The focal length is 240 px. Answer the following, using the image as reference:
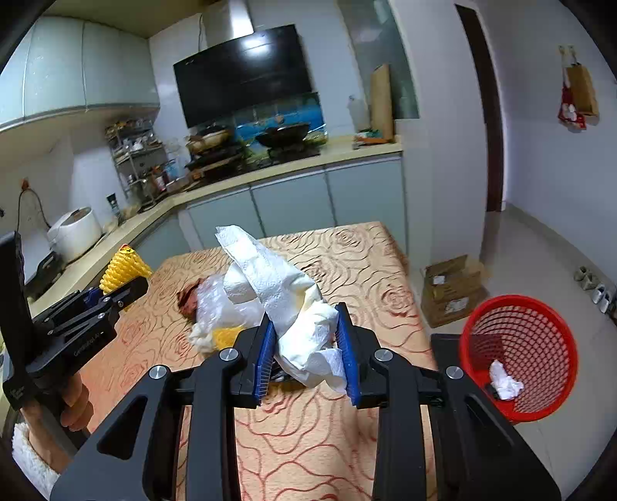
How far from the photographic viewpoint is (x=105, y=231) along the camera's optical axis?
2.925 feet

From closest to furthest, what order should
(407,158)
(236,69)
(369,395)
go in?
(369,395) → (407,158) → (236,69)

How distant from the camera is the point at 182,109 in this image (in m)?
1.20

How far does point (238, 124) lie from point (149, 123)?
26.79 inches

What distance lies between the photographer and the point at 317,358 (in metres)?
0.09

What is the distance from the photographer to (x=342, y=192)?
3.606ft

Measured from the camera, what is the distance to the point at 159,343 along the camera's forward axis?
1.149 feet

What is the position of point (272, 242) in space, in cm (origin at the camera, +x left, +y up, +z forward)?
(8.4, 2.6, 59.1)

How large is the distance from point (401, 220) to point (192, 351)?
114.5 cm

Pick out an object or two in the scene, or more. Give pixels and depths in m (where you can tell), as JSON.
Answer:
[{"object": "crumpled white paper towel", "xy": [285, 305], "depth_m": 0.106}, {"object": "clear plastic bag", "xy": [216, 305]}, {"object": "cardboard box", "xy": [451, 288], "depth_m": 0.893}, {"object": "white wad", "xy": [505, 382]}, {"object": "yellow net", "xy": [123, 265]}, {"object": "rose-patterned tablecloth", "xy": [309, 436], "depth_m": 0.190}]

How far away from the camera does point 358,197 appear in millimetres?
1115

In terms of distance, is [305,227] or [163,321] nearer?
[163,321]

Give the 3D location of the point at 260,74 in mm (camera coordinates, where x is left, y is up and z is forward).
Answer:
(285, 1101, 1144)

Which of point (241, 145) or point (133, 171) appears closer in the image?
point (133, 171)

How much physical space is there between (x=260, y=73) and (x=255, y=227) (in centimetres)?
98.3

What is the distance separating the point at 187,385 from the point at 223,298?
0.741ft

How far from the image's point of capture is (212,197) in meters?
1.09

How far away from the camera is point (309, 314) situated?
106 millimetres
